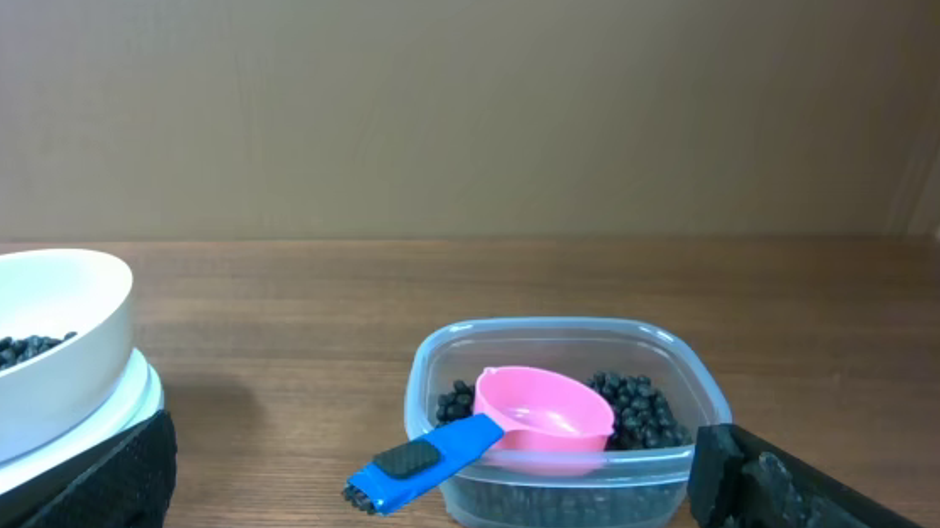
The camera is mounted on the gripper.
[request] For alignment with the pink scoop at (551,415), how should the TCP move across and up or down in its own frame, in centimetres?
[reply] right by 6.3; down by 15.2
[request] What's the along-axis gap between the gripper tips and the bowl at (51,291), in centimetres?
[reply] 26.9
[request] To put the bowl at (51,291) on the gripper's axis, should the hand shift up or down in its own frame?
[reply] down
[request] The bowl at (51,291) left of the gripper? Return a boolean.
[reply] true
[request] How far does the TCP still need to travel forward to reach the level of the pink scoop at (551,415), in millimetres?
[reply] 180
